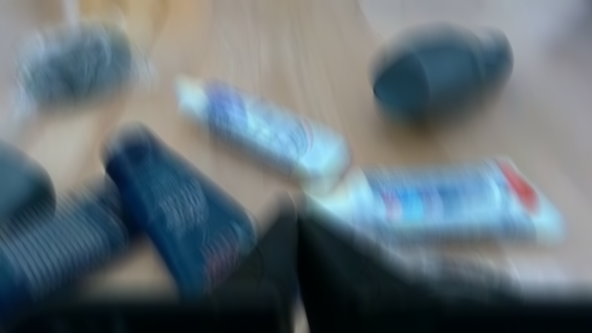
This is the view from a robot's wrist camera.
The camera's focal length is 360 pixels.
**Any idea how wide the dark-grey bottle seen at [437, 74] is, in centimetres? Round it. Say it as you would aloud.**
Four centimetres

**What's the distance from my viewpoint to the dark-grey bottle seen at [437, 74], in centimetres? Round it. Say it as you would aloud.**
Eighteen centimetres

